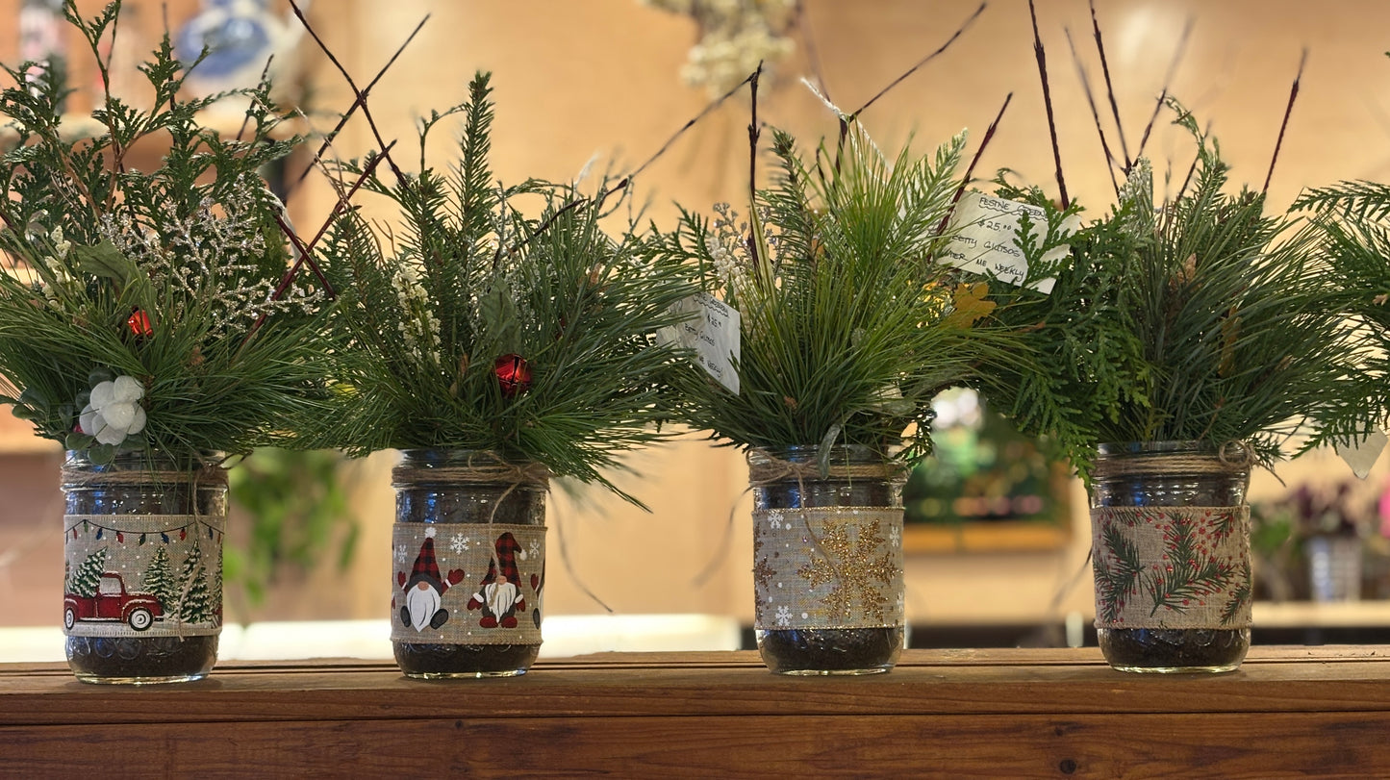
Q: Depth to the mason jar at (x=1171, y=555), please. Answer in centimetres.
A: 118.8
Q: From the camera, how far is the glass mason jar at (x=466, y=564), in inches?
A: 47.0
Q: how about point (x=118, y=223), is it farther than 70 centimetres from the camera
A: Yep.
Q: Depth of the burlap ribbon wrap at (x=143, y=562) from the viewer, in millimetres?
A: 1197
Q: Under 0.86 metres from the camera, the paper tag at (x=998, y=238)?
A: Nope.
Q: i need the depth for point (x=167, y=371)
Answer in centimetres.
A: 118.9
